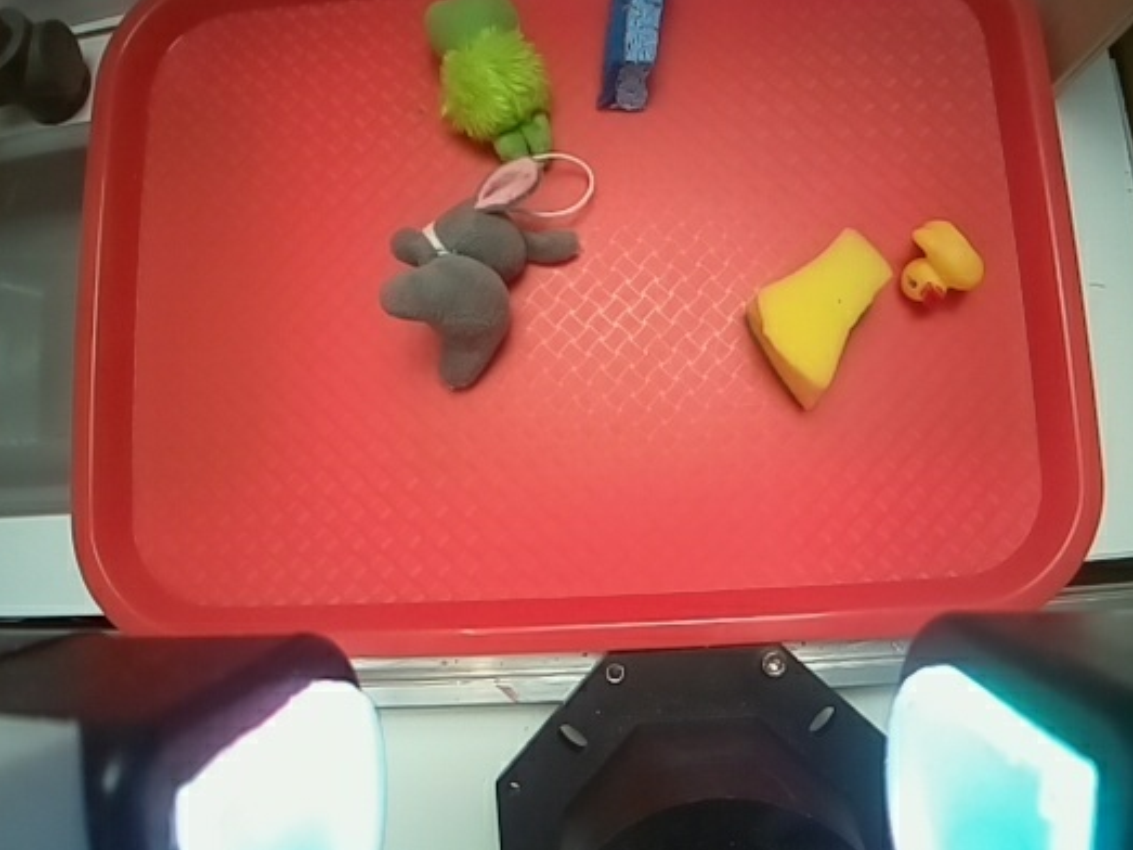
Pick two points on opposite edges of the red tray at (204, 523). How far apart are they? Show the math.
Actual size: about 41.1 cm
Edge pixels: (80, 311), (1075, 265)
Apparent size = sqrt((1075 - 80)^2 + (311 - 265)^2) = 996 px
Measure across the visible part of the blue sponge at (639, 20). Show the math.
Actual size: about 2.1 cm
Edge pixels: (610, 15), (661, 24)
Apparent size = sqrt((661 - 610)^2 + (24 - 15)^2) = 52 px
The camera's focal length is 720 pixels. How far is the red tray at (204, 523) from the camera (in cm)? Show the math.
Depth = focal length * actual size / apparent size = 720 * 41.1 / 996 = 29.7 cm
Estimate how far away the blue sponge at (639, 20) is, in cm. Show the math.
Depth = focal length * actual size / apparent size = 720 * 2.1 / 52 = 29.1 cm
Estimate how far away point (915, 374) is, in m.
0.29
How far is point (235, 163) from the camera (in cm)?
30.7
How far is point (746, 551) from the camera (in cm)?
28.4
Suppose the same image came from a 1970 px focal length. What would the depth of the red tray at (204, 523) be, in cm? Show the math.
Depth = focal length * actual size / apparent size = 1970 * 41.1 / 996 = 81.3 cm
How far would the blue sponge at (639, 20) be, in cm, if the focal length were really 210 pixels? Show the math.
Depth = focal length * actual size / apparent size = 210 * 2.1 / 52 = 8.5 cm
